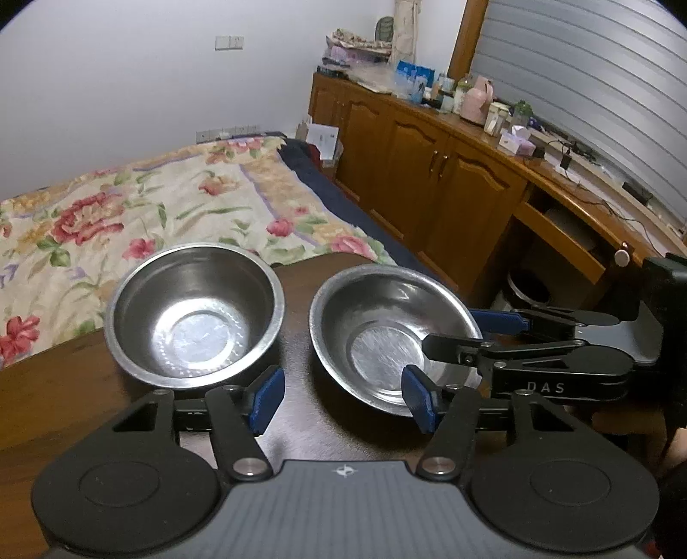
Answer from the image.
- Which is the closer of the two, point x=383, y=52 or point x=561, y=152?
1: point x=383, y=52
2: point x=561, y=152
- 2
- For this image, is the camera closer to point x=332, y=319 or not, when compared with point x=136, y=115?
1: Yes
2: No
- 1
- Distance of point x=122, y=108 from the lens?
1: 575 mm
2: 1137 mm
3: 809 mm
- 2
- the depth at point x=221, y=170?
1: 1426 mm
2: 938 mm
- 2
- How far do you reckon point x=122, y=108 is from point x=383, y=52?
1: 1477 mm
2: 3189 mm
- 1
